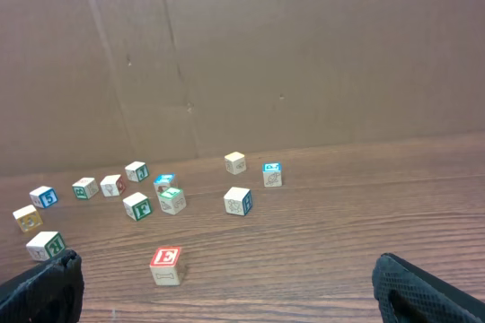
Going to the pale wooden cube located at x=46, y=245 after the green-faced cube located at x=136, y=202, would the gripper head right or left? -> Left
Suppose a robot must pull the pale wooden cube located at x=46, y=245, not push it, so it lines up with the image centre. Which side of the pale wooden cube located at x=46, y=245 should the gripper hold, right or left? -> Right
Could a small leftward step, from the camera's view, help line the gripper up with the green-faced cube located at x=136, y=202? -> Yes
